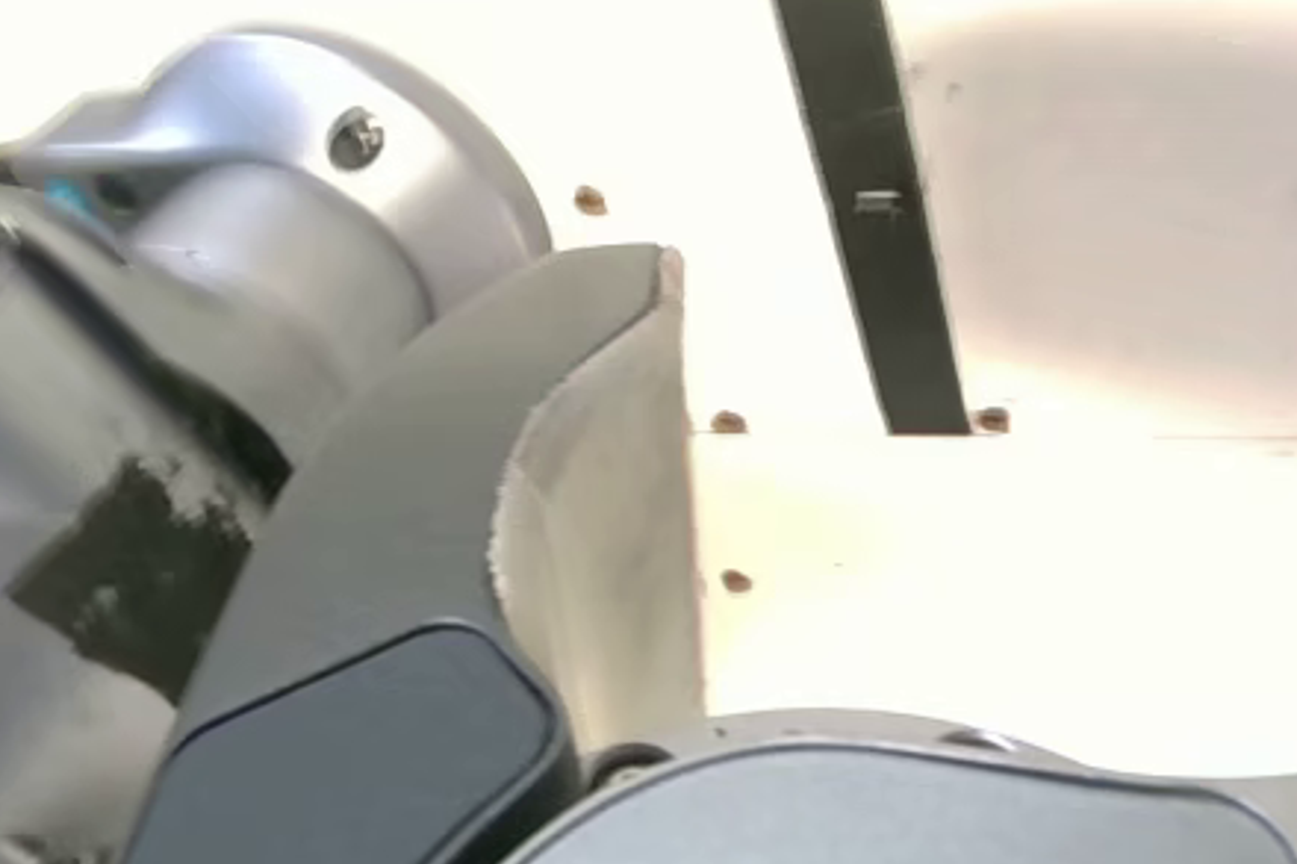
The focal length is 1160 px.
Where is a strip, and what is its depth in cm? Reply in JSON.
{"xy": [847, 98], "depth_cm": 21.8}
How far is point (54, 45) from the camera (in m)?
0.268
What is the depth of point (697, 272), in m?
0.259
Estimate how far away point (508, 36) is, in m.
0.230
